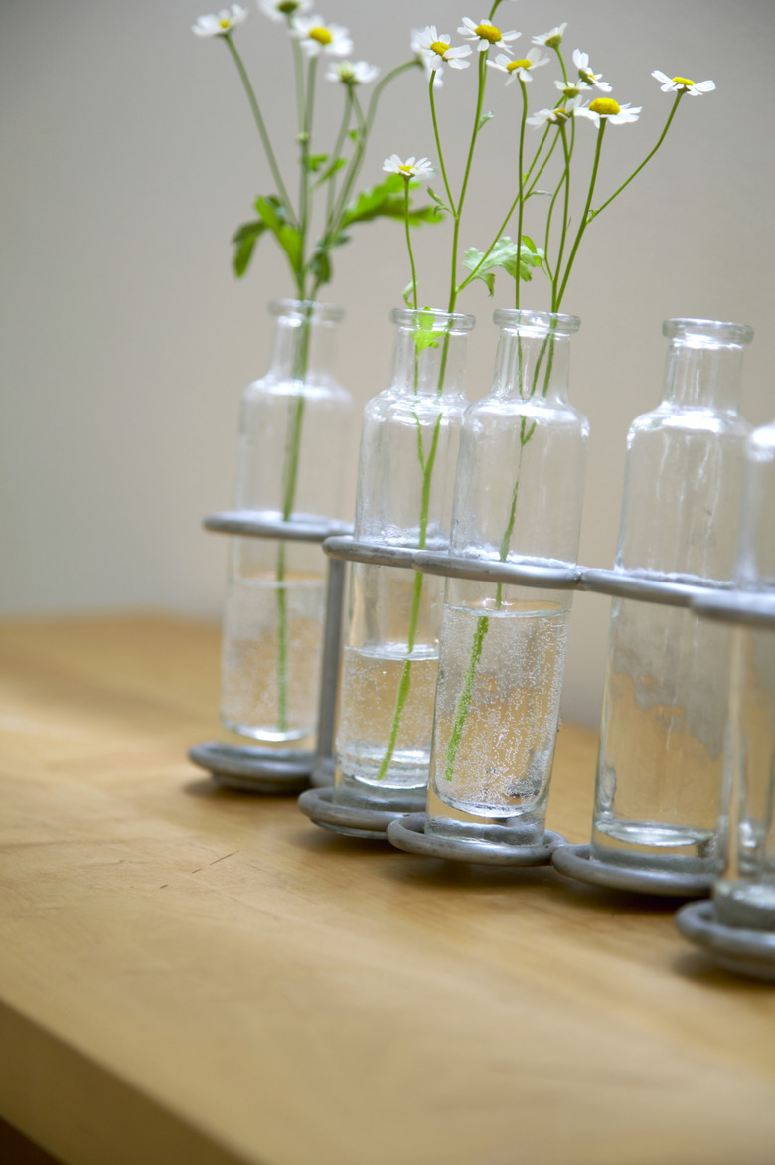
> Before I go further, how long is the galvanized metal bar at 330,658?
5.9 centimetres
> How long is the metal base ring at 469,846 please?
4.1 centimetres
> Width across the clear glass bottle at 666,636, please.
2.7 centimetres
